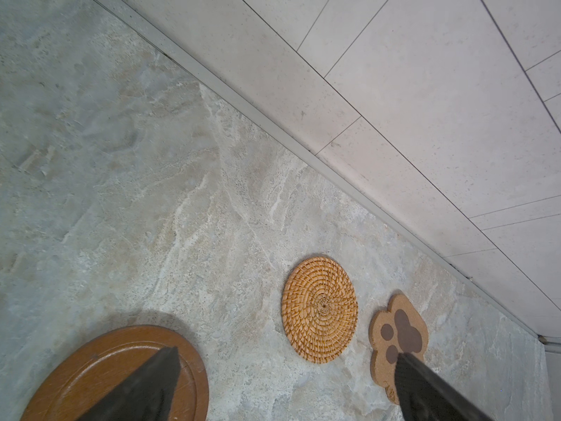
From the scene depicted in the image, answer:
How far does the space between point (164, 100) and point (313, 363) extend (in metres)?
0.297

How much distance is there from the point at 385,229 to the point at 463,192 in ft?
0.368

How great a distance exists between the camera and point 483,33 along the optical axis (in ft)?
0.627

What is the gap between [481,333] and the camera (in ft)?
1.393

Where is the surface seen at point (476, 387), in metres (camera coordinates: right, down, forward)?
(0.337, 0.284, 0.376)

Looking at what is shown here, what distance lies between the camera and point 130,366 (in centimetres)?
16.9

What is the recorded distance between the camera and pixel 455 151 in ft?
0.906

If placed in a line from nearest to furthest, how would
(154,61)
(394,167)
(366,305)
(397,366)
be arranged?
(397,366)
(154,61)
(366,305)
(394,167)

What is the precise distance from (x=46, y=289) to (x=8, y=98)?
0.137 metres

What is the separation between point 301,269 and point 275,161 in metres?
0.125

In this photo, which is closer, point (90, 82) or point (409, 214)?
point (90, 82)

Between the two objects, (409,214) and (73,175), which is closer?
(73,175)

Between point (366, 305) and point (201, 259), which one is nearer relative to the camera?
point (201, 259)

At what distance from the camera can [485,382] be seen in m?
0.393

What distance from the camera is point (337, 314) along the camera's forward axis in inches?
10.67

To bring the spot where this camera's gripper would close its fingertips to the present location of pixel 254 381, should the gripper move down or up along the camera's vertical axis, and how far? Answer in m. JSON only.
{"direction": "down", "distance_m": 0.093}

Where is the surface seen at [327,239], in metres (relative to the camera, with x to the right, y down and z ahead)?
(0.061, 0.036, 0.299)

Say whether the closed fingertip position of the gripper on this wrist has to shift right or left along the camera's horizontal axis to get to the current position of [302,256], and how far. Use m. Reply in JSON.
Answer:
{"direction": "right", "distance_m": 0.023}

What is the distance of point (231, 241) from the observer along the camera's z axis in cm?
23.8

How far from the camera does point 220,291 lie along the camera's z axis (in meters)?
0.220

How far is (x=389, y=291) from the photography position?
331mm

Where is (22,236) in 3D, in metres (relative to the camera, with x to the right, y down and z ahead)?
(-0.178, 0.017, 0.168)

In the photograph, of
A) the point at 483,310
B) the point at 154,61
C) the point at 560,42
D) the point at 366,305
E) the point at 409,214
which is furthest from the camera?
the point at 483,310

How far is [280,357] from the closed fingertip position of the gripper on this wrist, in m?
0.161

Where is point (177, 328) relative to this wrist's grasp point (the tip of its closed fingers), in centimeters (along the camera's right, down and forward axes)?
(-8.8, 3.7, 10.5)

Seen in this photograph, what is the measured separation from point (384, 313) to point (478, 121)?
0.235 m

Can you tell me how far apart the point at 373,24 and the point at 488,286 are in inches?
21.86
